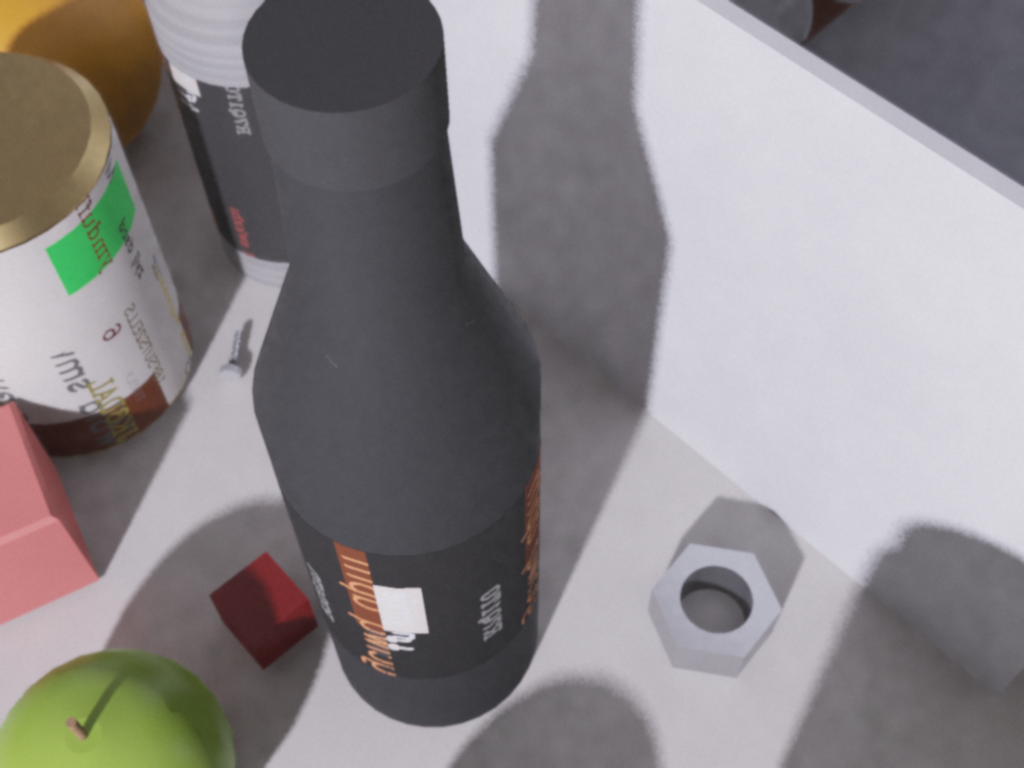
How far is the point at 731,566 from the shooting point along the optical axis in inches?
15.04

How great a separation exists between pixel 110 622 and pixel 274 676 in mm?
53

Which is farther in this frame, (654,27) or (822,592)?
(822,592)

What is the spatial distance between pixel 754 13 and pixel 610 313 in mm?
137

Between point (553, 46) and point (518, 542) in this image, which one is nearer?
point (518, 542)

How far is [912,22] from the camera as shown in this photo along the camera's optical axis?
52.1 centimetres

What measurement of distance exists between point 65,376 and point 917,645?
10.25 inches

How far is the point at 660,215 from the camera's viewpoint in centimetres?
35.1

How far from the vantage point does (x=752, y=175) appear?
1.021 ft

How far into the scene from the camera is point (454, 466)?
0.256 meters

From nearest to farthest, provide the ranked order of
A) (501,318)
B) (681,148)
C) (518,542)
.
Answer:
(501,318) < (518,542) < (681,148)

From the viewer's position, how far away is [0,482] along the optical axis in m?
0.369

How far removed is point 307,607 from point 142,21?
0.216m

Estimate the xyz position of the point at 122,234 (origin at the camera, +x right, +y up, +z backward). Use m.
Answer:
(-0.108, 0.042, -0.367)

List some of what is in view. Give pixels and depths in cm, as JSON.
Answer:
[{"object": "cube", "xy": [264, 610], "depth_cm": 37.3}, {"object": "bolt", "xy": [232, 368], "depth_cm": 43.3}]

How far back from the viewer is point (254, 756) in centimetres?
37.1

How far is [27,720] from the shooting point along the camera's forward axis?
32.4 cm

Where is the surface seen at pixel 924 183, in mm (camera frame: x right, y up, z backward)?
(85, 41, -271)
